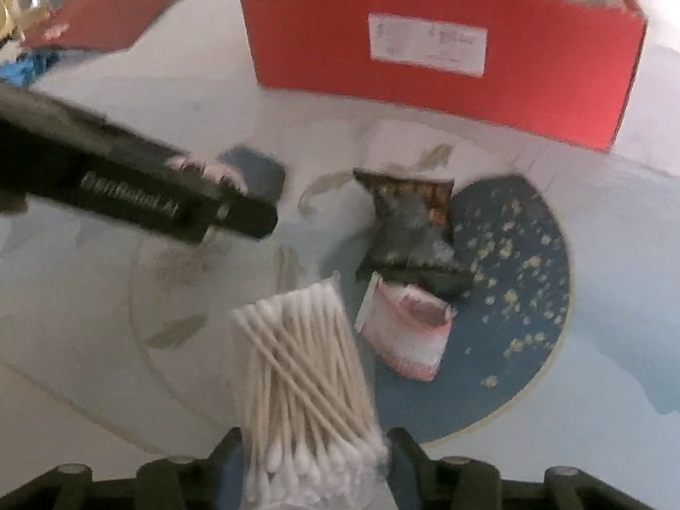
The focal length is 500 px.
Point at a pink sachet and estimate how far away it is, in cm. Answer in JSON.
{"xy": [403, 322], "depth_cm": 20.2}
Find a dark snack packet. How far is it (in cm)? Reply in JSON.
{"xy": [410, 250], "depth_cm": 22.9}
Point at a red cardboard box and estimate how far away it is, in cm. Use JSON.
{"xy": [522, 30], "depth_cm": 25.1}
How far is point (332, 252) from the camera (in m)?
0.263
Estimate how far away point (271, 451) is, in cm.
13.1
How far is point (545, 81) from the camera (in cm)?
27.4
